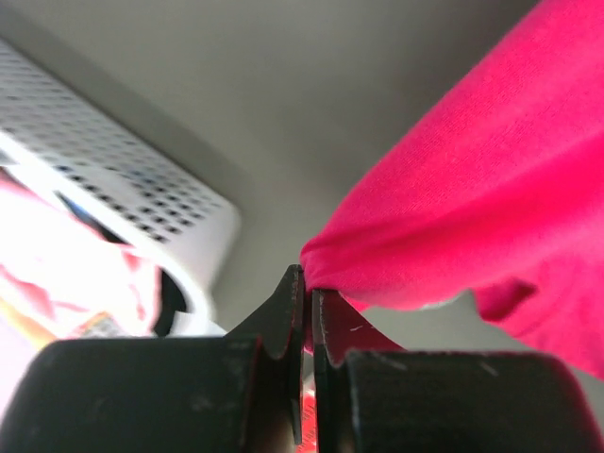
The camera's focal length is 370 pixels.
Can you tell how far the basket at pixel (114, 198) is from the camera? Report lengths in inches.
8.7 inches
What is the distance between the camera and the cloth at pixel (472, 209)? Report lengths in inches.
5.3 inches
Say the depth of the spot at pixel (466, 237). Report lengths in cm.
13.4 centimeters
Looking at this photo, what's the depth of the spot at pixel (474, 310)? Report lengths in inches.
10.4 inches
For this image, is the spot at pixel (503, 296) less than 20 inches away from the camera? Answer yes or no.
Yes
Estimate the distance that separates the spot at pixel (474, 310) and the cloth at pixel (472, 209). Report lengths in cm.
15.7 centimeters
